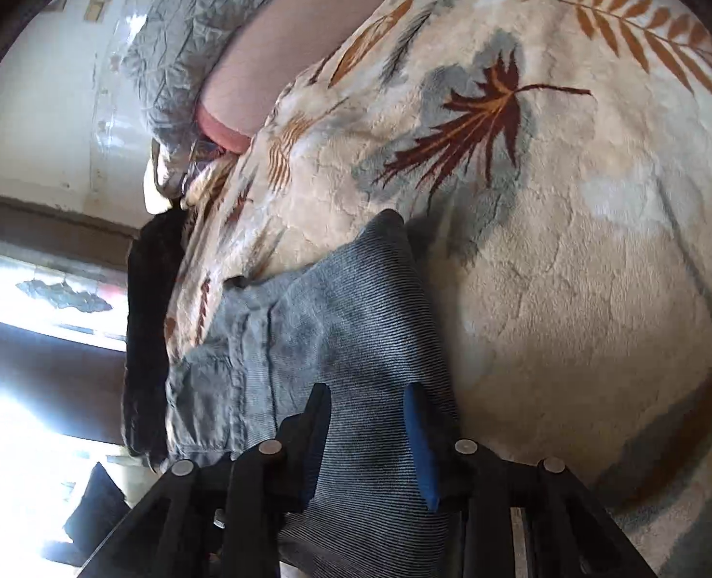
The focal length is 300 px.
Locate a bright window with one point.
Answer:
(32, 287)

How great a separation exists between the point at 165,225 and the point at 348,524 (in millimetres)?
939

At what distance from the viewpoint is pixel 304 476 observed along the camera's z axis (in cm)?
6.9

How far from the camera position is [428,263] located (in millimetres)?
131

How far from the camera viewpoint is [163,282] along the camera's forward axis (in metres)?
0.678

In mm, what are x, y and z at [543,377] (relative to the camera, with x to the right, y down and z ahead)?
(61, 28, 80)

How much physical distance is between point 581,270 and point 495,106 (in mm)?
98

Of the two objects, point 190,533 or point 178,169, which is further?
point 178,169

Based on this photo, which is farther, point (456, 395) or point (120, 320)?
point (120, 320)

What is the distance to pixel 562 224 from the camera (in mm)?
87

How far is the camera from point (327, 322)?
0.151 metres

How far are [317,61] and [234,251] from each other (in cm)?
37.4

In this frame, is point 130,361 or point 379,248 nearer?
point 379,248

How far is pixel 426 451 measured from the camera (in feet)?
0.243

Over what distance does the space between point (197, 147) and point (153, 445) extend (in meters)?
0.754

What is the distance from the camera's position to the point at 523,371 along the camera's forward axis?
85 mm

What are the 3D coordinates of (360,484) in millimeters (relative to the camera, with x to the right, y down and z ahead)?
(2, 86, 110)

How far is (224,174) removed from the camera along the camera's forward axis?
2.011 feet
